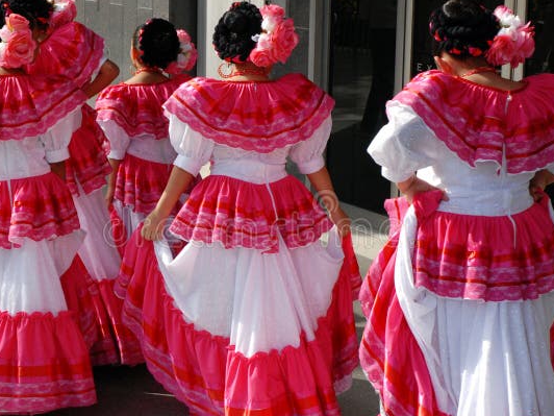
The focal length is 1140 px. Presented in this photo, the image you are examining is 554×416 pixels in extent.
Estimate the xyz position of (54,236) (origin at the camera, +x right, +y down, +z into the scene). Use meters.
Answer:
(-1.07, 0.14, 5.49)

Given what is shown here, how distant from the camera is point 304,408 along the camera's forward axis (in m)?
5.13

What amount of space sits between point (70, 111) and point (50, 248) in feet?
2.23

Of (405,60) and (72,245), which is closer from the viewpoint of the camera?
(72,245)

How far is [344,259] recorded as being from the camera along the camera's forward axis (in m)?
5.55

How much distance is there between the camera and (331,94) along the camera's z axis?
381 inches

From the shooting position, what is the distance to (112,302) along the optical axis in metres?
6.19

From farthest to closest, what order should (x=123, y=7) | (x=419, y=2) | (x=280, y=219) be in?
(x=123, y=7), (x=419, y=2), (x=280, y=219)

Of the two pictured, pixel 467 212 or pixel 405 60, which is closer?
pixel 467 212

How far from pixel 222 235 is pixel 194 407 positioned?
2.86 feet

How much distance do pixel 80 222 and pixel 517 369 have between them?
285 centimetres

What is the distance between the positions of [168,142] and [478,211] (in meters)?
2.36

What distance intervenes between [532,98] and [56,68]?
2705mm

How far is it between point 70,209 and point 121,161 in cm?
69

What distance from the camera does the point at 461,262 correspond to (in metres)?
4.24

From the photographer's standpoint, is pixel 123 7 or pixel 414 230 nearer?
pixel 414 230

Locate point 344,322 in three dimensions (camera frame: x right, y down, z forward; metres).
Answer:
(0.33, 0.56, 5.54)

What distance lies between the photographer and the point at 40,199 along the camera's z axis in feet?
18.0

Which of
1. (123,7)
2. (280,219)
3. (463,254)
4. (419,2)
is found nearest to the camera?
(463,254)

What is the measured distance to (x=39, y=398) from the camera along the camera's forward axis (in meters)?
5.35

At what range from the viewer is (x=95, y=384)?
601 cm

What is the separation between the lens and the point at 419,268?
426cm

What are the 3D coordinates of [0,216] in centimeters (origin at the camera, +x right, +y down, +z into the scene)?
(-132, 4, 541)
